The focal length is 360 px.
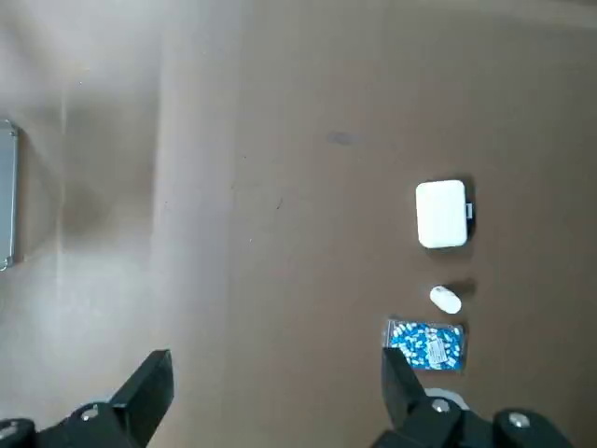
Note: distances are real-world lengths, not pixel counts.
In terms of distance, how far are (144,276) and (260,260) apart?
207mm

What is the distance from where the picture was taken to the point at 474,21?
23.21 inches

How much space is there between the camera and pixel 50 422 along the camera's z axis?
2.145 ft

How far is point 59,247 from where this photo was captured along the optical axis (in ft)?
2.049

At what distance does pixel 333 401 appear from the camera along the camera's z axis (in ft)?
2.135

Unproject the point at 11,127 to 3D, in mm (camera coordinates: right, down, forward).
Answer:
(-471, -161, 586)

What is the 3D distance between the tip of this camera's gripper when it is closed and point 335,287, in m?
0.483

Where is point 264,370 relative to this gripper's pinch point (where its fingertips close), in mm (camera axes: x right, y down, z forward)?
(-55, 204, 489)

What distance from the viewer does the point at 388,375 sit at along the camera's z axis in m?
0.131

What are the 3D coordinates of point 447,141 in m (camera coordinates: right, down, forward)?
(0.249, -0.142, 0.607)

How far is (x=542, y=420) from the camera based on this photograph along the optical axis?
8.9cm

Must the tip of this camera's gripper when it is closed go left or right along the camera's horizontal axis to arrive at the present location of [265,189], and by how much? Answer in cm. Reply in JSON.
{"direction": "left", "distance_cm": 5.0}

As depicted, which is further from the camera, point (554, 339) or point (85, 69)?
point (554, 339)

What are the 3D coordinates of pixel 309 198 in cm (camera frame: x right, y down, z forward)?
(1.6, -4.6, 61.6)

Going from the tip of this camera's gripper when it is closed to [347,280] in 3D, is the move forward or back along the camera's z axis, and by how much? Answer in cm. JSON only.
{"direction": "forward", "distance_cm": 47.4}

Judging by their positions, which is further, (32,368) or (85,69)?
(32,368)

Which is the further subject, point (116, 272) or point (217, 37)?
point (116, 272)

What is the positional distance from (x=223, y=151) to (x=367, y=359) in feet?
1.451

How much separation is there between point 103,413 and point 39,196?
0.660m

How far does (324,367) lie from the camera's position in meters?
0.644

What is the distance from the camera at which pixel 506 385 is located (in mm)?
648

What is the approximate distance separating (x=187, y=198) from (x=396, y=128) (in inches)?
14.73

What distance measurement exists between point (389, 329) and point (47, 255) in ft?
2.013

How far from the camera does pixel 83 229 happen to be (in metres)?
0.621

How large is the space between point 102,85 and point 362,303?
57.6 cm
